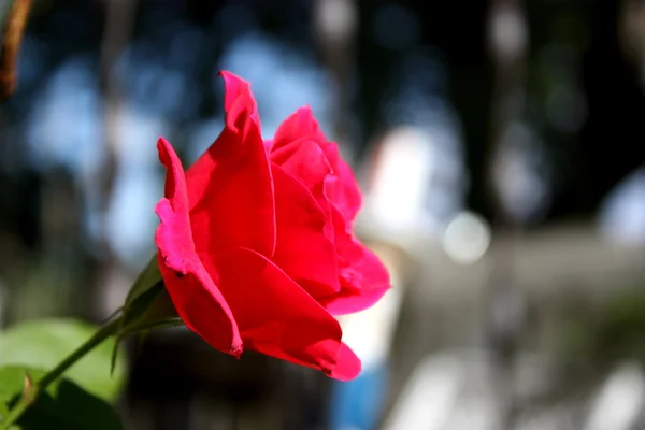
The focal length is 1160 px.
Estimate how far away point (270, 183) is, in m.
0.286
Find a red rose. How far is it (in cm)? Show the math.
Location: (267, 240)
Opposite edges: (221, 74), (312, 367)
Apparent size = √((312 − 221)² + (367 − 74)²) = 307 px
Actual size ≈ 7.7 cm
Depth = focal length × actual size / apparent size = 1160 × 7.7 / 307 = 29.1 cm
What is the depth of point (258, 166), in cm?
28.8
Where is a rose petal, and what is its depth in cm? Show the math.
Location: (189, 266)
Opposite edges: (159, 139), (219, 349)
Apparent size = √((219 − 159)² + (349 − 139)²) = 218 px
Actual size ≈ 5.2 cm
Depth = focal length × actual size / apparent size = 1160 × 5.2 / 218 = 27.7 cm
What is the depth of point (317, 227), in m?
0.292
